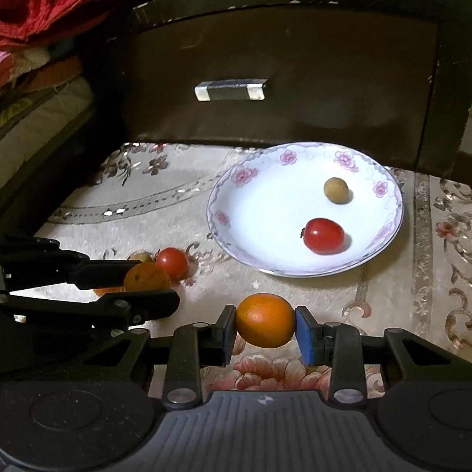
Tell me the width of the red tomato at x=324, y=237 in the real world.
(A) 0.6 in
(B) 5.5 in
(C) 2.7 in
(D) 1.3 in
(D)

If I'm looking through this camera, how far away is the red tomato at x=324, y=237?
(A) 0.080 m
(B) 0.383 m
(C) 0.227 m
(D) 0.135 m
(C)

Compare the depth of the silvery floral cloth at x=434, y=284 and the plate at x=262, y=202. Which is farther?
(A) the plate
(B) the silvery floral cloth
(A)

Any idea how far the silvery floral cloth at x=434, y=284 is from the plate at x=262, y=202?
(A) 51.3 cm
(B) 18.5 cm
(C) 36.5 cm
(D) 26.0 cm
(B)

